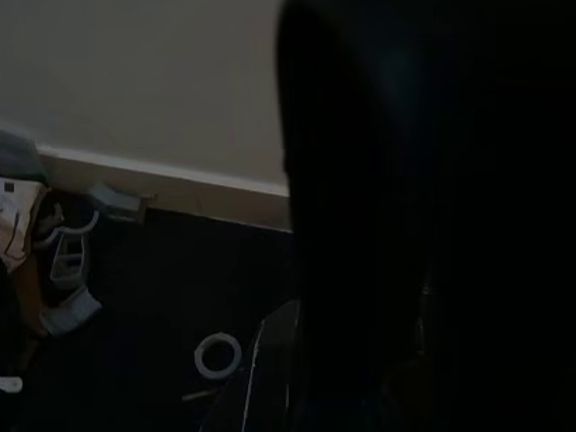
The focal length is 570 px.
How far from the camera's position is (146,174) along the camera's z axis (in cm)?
76.2

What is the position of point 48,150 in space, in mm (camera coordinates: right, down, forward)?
(-322, -88, 779)

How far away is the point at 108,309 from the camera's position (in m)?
0.740

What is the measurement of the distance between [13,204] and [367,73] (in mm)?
796

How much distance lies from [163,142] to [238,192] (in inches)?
4.47

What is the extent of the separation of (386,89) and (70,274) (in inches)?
29.60

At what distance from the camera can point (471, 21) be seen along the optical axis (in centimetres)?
6.9

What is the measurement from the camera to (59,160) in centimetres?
78.2

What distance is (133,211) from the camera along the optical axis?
79.2cm

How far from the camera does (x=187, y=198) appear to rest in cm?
78.0

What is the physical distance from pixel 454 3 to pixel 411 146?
0.019 metres

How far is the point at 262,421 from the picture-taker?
6.9cm

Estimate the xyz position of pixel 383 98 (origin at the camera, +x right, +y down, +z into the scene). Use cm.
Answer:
(1.2, -1.5, 7.0)

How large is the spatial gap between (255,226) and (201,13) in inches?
13.21

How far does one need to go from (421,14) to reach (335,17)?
0.012 meters

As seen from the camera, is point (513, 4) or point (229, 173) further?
point (229, 173)

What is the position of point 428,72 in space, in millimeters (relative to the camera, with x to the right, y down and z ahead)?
(17, -17, 68)

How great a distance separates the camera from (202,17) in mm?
534

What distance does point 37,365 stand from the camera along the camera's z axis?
70.3 cm

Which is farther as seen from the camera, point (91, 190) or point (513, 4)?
point (91, 190)
